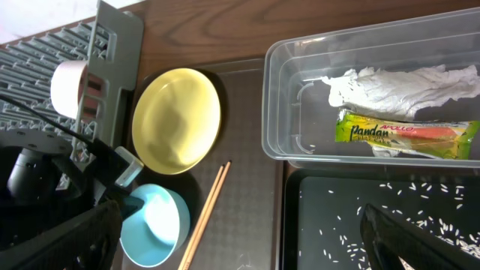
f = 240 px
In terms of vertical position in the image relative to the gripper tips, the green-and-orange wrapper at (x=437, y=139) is further up.
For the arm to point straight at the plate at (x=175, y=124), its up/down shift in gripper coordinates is 9.5 centimeters down.
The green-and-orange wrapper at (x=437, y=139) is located 27.6 centimeters from the end effector's fingertips.
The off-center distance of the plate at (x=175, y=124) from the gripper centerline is 11.3 centimeters left.
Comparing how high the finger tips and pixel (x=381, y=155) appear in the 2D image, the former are lower.
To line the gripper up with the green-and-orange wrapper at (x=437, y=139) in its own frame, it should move 21.6 centimeters right and 4.4 centimeters down.
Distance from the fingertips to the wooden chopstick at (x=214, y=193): 29.2 centimeters.
